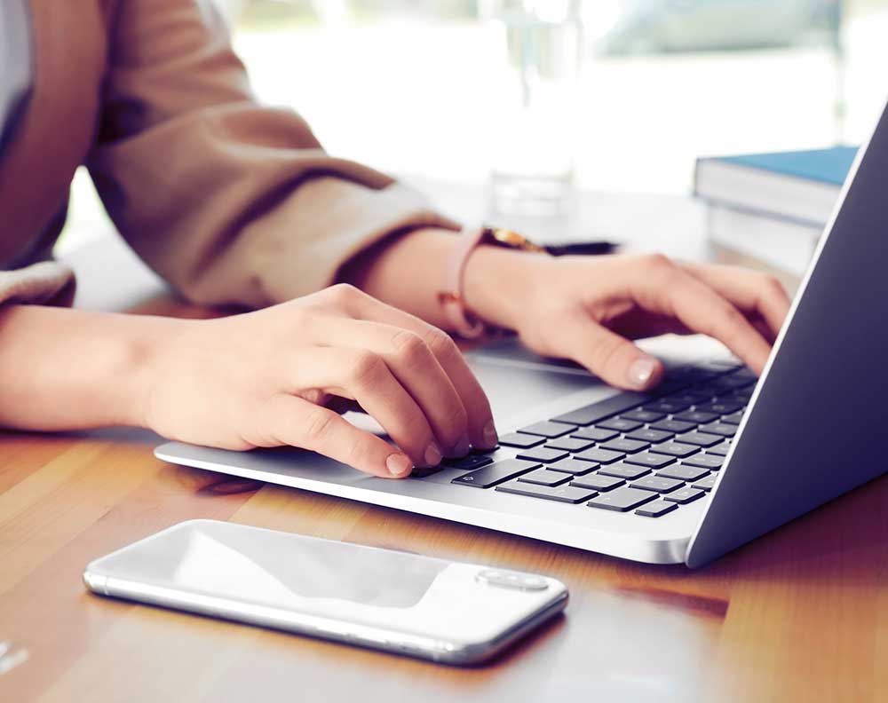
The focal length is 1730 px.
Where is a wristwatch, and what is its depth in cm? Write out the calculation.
Pixel: (458, 273)
Edges: (450, 324), (497, 227)
Span in the image = √((497 − 450)² + (324 − 227)²) = 108 px
True span ≈ 5.7 cm
Depth = focal length × true span / span in the image = 1730 × 5.7 / 108 = 91.3 cm
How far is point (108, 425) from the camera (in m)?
0.75
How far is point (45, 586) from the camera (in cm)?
60.5
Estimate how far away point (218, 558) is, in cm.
59.7
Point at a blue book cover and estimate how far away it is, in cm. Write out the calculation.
Pixel: (803, 162)
Edges: (717, 159), (851, 164)
Span in the image = √((851 − 717)² + (164 − 159)²) = 134 px
True span ≈ 8.1 cm
Depth = focal length × true span / span in the image = 1730 × 8.1 / 134 = 104.6 cm
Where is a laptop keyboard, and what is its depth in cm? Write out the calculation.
Pixel: (626, 447)
Edges: (418, 477), (743, 410)
Span in the image = √((743 − 418)² + (477 − 410)²) = 332 px
True span ≈ 13.1 cm
Depth = focal length × true span / span in the image = 1730 × 13.1 / 332 = 68.3 cm
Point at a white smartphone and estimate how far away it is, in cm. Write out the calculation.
Pixel: (332, 588)
Edges: (87, 566), (563, 609)
Span in the image = √((563 − 87)² + (609 − 566)²) = 478 px
True span ≈ 15.8 cm
Depth = focal length × true span / span in the image = 1730 × 15.8 / 478 = 57.2 cm
